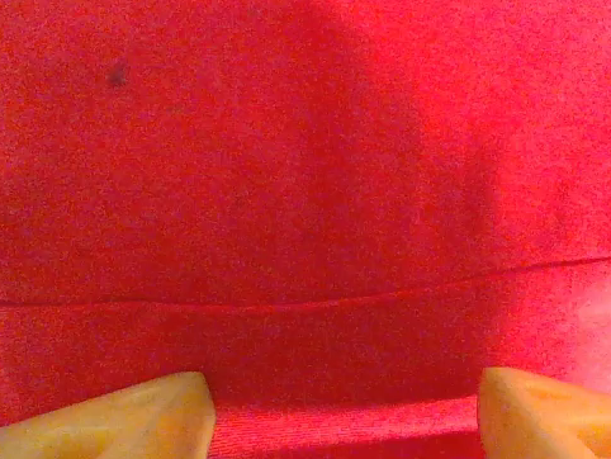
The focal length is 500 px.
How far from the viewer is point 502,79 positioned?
0.085 meters

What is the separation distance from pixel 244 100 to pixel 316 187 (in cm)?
1.9

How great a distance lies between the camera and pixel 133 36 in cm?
8.0

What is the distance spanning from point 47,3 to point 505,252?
8.8 centimetres

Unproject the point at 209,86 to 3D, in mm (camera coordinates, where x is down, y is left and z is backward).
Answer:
(-24, 16, -83)

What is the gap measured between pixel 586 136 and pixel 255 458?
0.089 m

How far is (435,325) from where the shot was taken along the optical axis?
9.4cm

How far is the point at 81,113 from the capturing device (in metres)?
0.082

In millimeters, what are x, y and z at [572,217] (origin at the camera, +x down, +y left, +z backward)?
(-2, -50, -89)

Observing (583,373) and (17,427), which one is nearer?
(17,427)

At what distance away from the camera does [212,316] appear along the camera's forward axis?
91mm

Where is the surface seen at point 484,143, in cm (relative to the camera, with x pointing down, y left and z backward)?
(-1.5, -3.2, -8.5)

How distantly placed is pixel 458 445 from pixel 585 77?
7.8 cm

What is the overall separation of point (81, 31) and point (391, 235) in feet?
0.201

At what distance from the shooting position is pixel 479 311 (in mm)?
94

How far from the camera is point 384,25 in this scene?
0.081 m

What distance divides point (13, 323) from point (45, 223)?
1.9 cm

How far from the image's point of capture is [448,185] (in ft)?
0.284

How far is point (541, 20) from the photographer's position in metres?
0.084

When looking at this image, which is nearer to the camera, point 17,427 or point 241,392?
point 17,427
